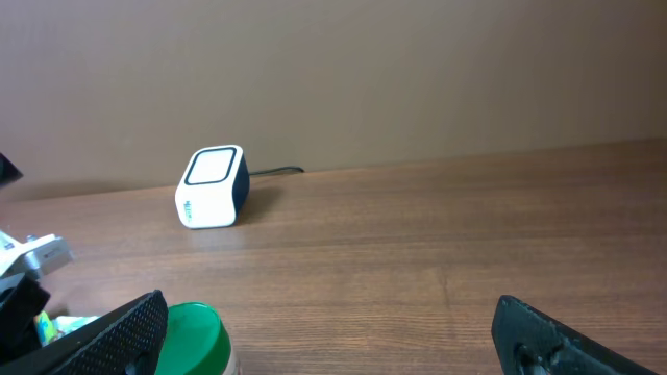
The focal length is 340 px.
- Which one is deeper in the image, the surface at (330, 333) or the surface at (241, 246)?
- The surface at (241, 246)
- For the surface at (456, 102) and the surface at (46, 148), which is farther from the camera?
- The surface at (46, 148)
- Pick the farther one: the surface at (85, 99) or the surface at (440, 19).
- The surface at (85, 99)
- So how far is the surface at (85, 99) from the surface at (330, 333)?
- 0.619 m
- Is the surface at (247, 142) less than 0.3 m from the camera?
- Nope
